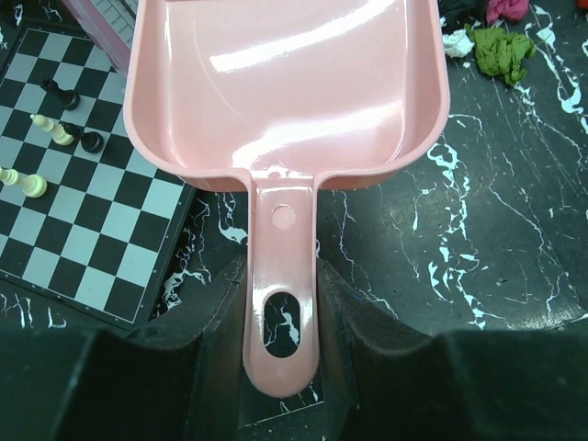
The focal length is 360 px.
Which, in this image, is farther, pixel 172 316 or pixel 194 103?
pixel 194 103

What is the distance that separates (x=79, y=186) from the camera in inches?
15.20

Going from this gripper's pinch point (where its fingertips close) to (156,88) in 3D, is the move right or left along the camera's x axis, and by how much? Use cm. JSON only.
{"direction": "left", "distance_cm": 6.2}

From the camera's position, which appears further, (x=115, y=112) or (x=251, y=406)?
(x=115, y=112)

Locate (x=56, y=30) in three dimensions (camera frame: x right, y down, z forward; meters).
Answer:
(-0.288, -0.240, 0.443)

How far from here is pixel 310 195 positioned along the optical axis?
14.0 cm

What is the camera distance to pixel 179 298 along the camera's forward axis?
36.3 cm

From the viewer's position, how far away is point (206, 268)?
0.364 m

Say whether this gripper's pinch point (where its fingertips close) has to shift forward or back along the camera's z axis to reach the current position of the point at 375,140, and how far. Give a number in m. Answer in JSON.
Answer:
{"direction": "forward", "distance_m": 0.023}

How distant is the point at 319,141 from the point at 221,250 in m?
0.218

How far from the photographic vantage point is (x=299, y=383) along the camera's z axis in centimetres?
12.6

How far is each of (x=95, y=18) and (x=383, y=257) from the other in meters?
0.313

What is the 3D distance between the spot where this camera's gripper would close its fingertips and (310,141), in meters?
0.065

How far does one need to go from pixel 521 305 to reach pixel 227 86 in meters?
0.299

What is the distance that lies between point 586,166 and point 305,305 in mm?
333

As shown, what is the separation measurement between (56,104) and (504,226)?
1.630 ft

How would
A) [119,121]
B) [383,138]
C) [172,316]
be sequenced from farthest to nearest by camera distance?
[119,121]
[383,138]
[172,316]

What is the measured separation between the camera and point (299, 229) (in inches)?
5.40

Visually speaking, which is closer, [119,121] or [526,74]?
[526,74]

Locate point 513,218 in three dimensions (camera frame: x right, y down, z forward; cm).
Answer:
(20.4, -0.5, 32.2)

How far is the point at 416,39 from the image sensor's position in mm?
168

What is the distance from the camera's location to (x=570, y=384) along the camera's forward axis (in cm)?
3.2

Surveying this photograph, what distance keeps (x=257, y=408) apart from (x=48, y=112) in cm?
40.1

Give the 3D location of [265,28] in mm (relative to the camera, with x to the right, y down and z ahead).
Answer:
(-11, -101, 185)

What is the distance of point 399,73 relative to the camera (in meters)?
0.176

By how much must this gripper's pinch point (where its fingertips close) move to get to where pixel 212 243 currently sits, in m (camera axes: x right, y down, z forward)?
(-0.074, 0.002, 0.220)

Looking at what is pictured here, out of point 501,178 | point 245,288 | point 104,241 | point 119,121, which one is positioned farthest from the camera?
point 119,121
